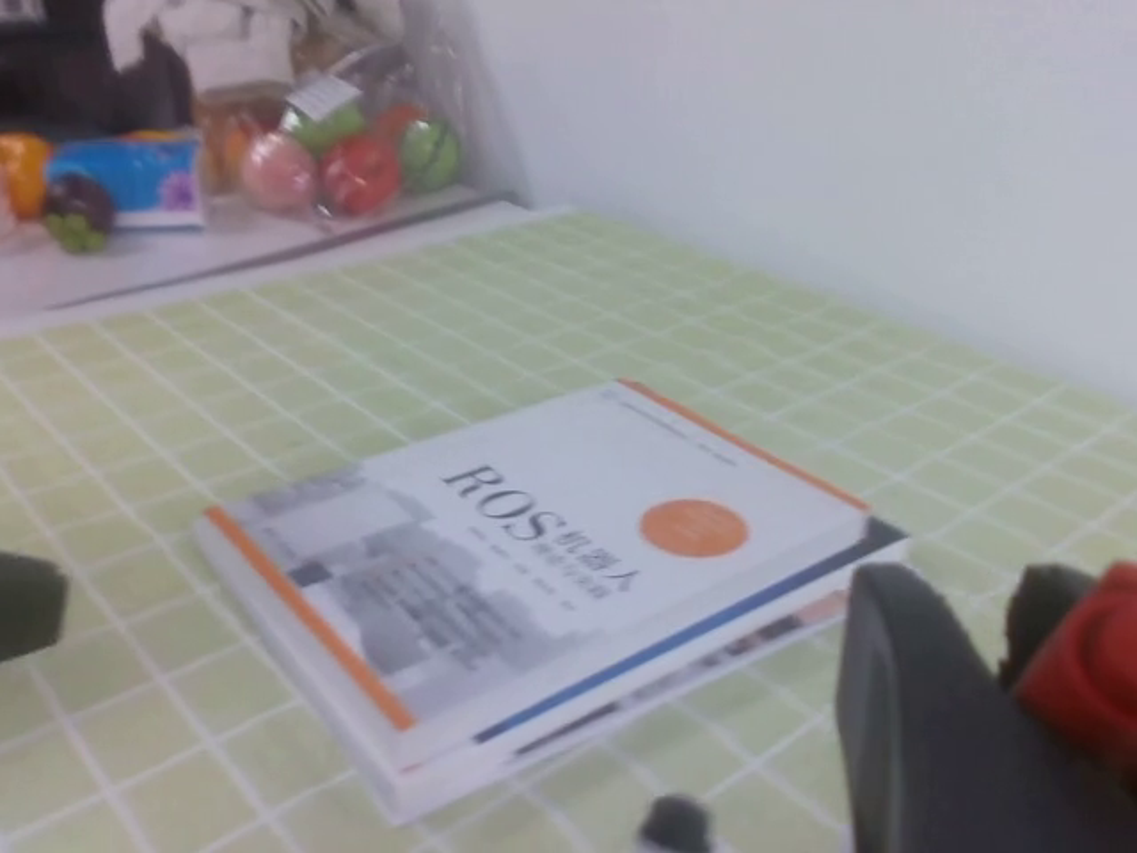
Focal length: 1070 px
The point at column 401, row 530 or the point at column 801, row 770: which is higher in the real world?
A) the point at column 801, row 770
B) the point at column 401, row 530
B
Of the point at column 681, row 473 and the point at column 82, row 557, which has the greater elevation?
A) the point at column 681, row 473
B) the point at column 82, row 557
A
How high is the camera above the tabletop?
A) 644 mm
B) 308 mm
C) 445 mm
B
